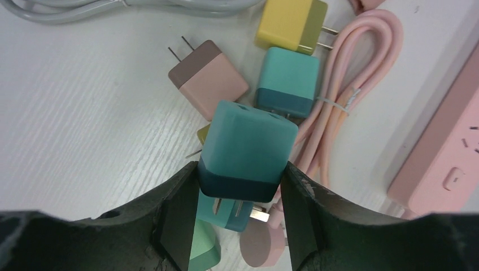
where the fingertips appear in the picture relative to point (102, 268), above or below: above
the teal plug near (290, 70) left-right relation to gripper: right
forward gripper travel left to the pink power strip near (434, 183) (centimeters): 0.9
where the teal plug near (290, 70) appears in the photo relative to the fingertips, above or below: above
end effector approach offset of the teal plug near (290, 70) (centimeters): 6.8
